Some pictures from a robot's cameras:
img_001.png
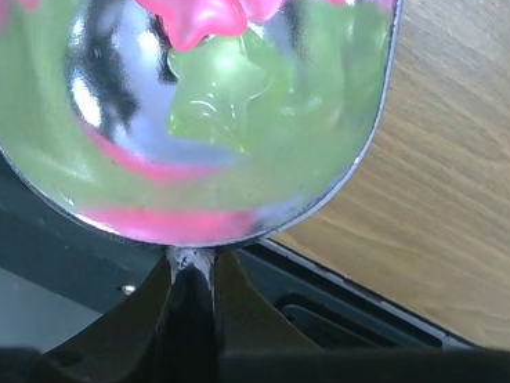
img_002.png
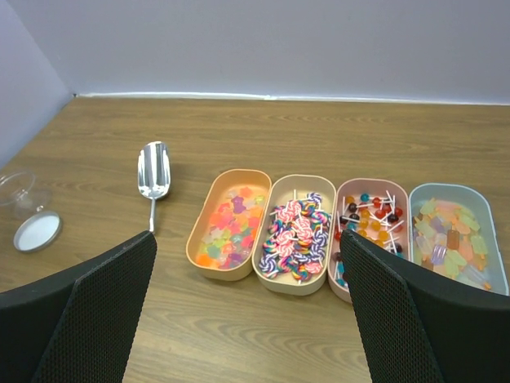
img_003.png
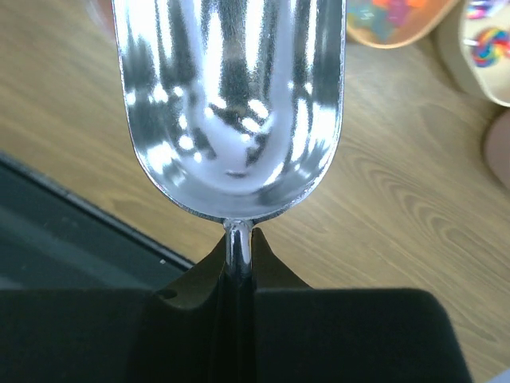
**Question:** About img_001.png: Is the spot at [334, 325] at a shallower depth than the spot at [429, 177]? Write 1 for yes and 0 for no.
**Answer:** 0

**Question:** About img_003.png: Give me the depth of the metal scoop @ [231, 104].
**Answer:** 10.2 centimetres.

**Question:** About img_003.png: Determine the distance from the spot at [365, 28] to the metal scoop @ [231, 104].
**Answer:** 18.1 centimetres.

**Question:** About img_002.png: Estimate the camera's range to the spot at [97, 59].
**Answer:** 84.9 centimetres.

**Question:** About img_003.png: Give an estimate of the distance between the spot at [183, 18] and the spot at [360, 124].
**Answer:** 21.1 centimetres.

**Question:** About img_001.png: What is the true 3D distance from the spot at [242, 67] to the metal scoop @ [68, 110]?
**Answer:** 3.2 centimetres.

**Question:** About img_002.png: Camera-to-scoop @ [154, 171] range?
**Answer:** 58.4 centimetres.

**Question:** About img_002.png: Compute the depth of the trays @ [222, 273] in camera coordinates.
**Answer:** 44.3 centimetres.

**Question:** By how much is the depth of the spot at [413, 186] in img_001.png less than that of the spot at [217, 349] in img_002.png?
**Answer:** 14.3 centimetres.

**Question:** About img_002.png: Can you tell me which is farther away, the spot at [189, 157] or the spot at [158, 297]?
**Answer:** The spot at [189, 157].

